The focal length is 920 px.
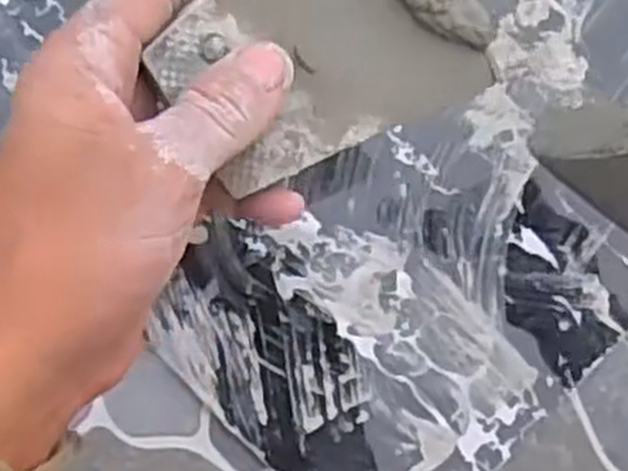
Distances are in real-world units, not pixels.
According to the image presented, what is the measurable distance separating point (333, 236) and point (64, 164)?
8.45 inches

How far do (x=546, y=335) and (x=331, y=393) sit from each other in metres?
0.110

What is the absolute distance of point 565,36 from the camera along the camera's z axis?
0.458 meters

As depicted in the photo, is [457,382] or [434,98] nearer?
[434,98]

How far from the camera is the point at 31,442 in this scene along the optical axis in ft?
0.858

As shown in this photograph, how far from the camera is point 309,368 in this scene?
0.441 metres

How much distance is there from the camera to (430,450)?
0.441 m

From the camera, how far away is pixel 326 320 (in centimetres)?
44.2

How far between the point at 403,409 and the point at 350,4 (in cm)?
22.3

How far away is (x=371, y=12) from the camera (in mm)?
287

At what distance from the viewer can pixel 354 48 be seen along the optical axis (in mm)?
289

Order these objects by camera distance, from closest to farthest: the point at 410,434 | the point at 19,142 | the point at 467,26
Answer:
the point at 19,142, the point at 467,26, the point at 410,434

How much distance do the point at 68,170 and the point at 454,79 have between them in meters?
0.126

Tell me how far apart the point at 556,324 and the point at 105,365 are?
0.255 metres

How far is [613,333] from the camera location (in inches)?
17.84

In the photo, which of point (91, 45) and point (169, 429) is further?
point (169, 429)

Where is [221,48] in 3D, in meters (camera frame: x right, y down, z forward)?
(-0.028, -0.057, 0.279)

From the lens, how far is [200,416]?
443 mm

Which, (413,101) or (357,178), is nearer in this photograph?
(413,101)

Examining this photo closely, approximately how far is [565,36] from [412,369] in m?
0.183

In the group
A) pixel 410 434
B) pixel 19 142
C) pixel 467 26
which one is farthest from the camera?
pixel 410 434

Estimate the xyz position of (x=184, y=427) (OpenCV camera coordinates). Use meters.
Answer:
(-0.062, 0.093, 0.443)

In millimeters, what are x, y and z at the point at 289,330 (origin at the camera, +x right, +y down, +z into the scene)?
(-12, 45, 440)
